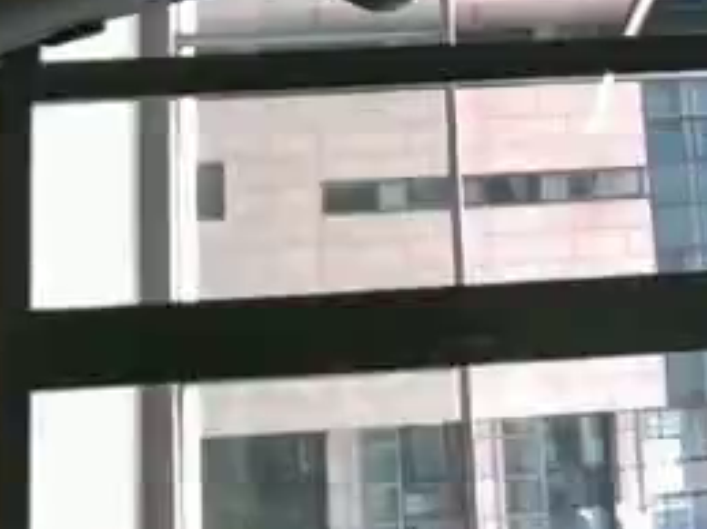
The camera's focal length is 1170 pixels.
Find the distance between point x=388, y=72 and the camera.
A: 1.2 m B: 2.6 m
B: 2.6 m
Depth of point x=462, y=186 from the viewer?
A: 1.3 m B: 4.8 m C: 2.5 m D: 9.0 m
C: 2.5 m
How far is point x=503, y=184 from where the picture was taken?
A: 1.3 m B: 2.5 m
B: 2.5 m
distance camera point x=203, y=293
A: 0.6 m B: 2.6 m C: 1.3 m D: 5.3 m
B: 2.6 m
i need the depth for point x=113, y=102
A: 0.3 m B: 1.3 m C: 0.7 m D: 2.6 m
D: 2.6 m
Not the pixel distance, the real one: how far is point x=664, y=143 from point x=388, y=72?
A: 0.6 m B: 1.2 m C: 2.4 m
A: 0.6 m
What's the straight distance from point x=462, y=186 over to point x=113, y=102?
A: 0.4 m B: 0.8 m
B: 0.8 m
